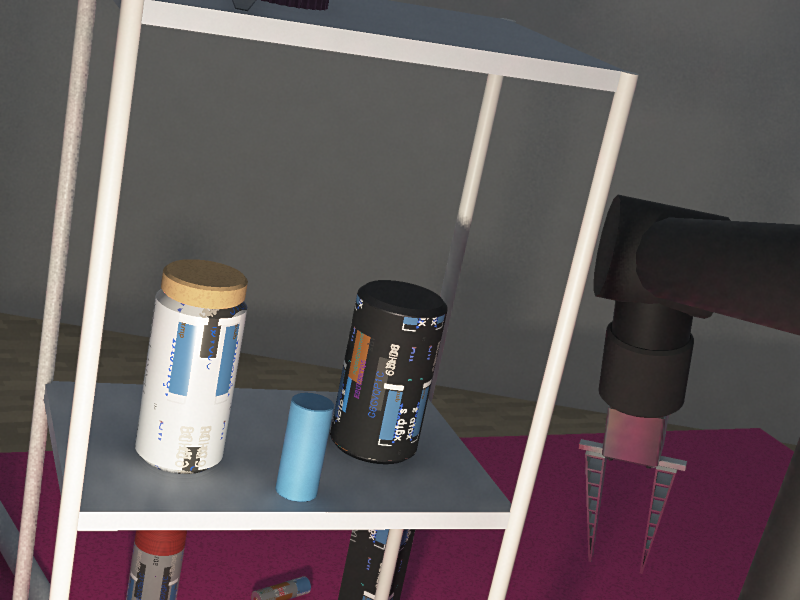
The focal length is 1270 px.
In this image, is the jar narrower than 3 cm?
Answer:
No
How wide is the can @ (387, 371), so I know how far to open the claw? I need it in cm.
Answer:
6.4 cm
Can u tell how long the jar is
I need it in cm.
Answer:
14.2 cm
